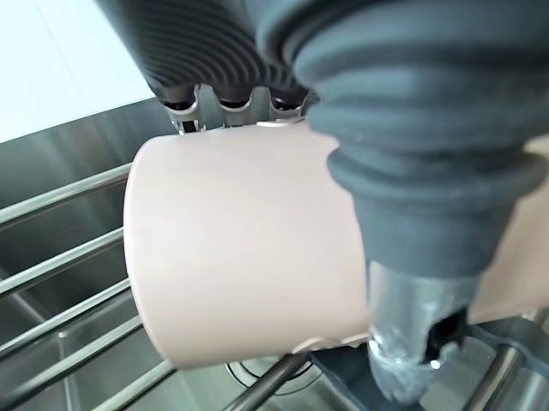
The photo places the spot at (252,263) at a depth of 7 cm.
As for the spot at (280,138) and the spot at (500,322), the farther away is the spot at (500,322).
Looking through the camera, the spot at (499,315) is about 8 cm away.
From the lens, the spot at (258,66) is about 8 cm away.
The photo places the spot at (315,259) at a depth of 7 cm.
From the look of it, the spot at (298,78) is 6 cm from the camera.
